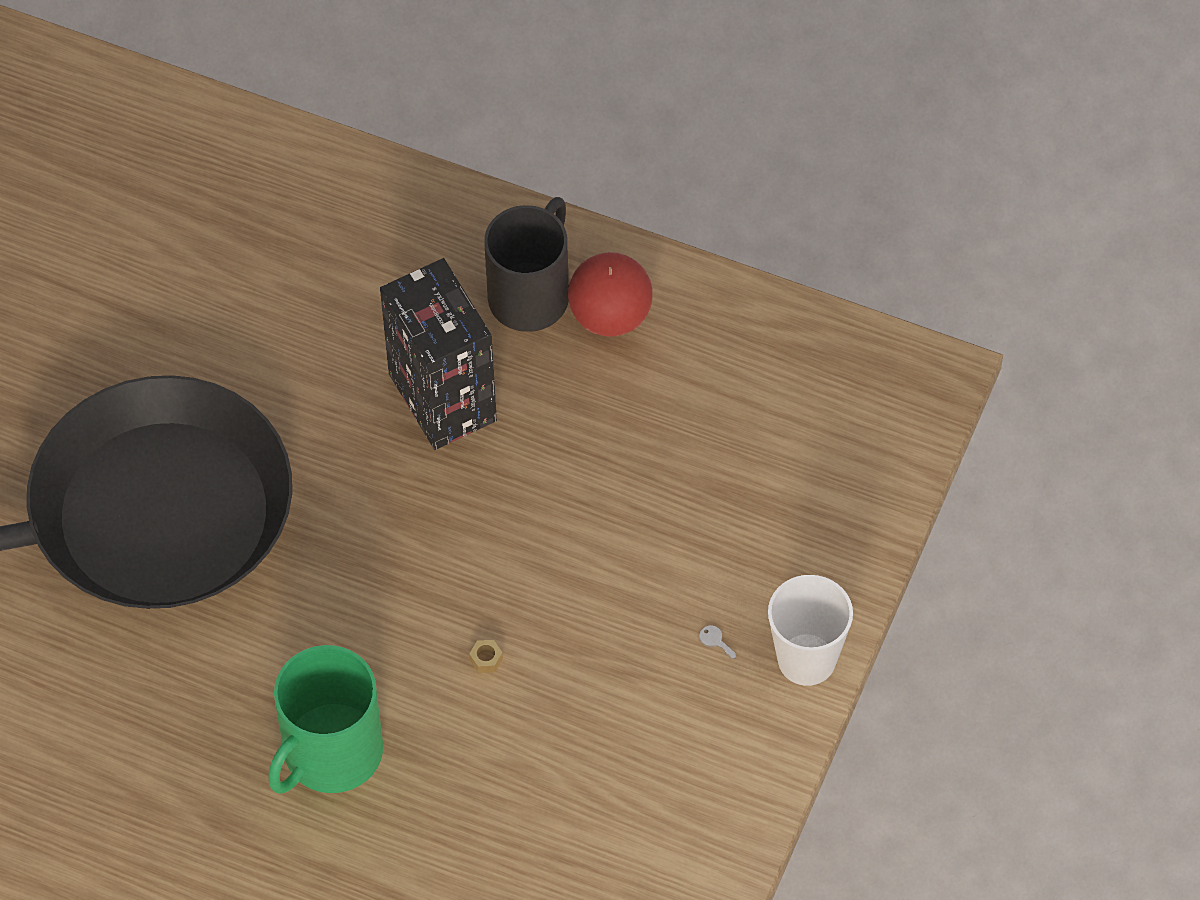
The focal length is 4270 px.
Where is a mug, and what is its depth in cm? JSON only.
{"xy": [528, 266], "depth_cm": 400.5}
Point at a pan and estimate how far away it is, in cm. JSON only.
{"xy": [157, 492], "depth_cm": 389.0}
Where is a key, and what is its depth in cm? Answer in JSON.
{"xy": [715, 640], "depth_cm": 381.2}
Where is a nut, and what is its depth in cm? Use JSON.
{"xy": [482, 648], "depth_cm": 380.5}
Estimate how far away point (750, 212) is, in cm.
497.9
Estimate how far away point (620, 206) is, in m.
4.984
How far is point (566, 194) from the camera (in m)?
4.993
